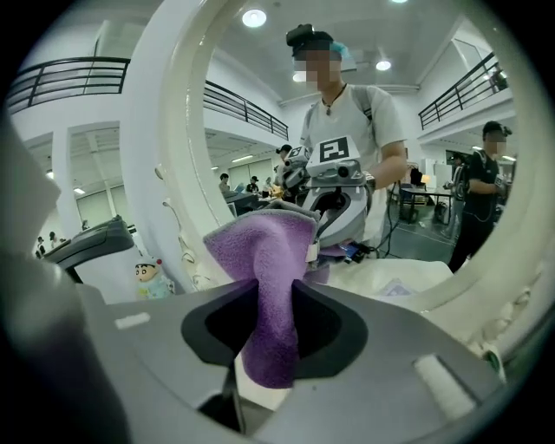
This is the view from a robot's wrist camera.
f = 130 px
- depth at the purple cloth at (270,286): 95 mm.
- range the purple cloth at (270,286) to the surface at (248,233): 47 mm.
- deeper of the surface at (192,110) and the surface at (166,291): The surface at (166,291).
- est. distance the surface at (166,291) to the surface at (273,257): 391 mm.
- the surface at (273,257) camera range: 103 mm.
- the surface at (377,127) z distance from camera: 328 mm.
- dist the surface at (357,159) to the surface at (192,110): 274 mm.
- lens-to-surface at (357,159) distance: 175 mm.
